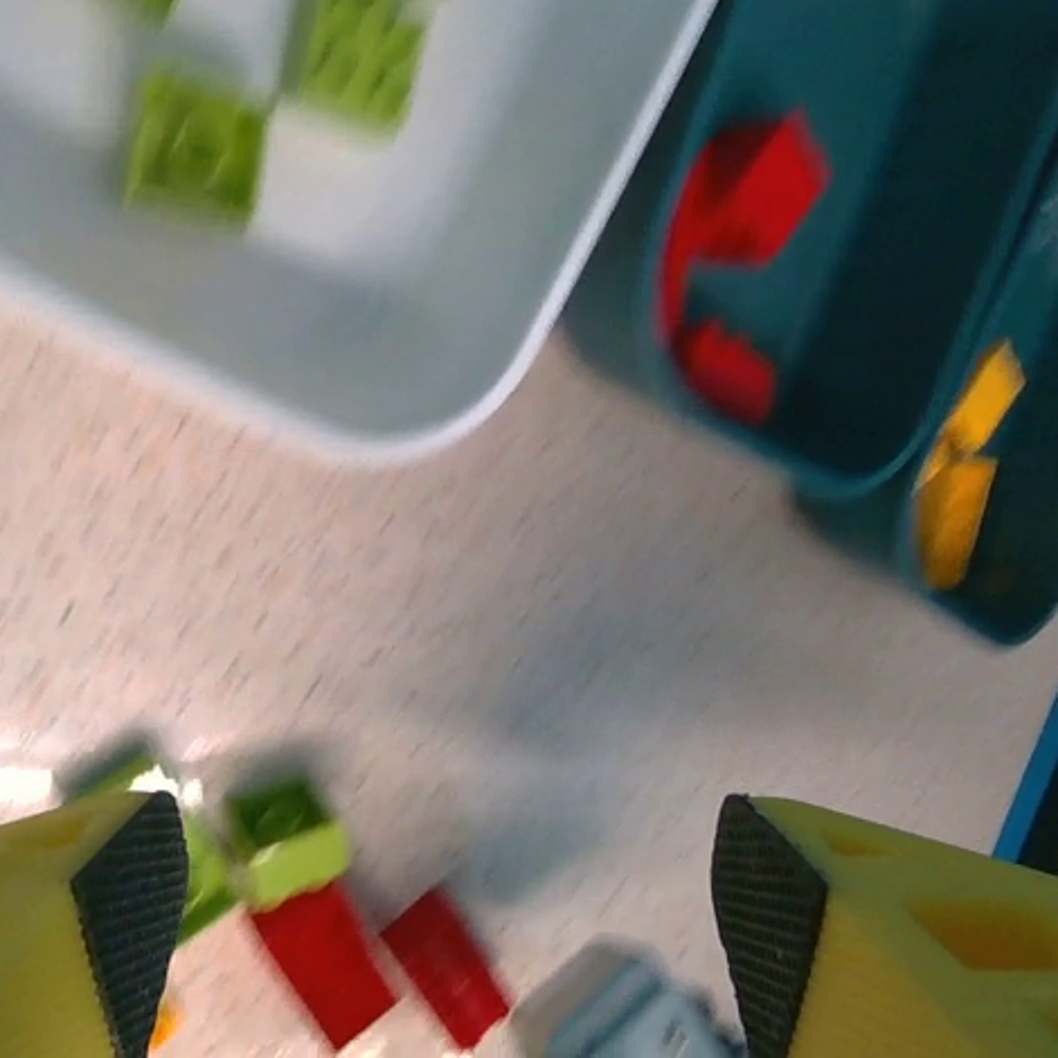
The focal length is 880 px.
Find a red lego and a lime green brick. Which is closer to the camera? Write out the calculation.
Red lego: pixel (428, 939), depth ~ 33.3 cm
Lime green brick: pixel (289, 843), depth ~ 27.1 cm
Depths: 27.1 < 33.3
Closer to the camera: lime green brick
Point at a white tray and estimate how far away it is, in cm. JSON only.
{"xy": [388, 293], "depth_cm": 27.3}
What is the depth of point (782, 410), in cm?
36.6
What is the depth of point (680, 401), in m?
0.262
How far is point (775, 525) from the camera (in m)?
0.402
